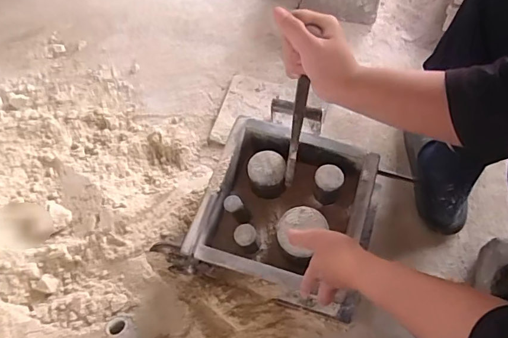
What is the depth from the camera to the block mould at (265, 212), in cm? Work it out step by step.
Opposite edges: (206, 188), (368, 241)
Real size across the view: about 27.1 cm
Apparent size = sqrt((368 - 206)^2 + (241 - 188)^2) = 170 px
Focal length: about 410 px
Distance from the camera = focal length * real size / apparent size = 410 * 27.1 / 170 = 65.4 cm
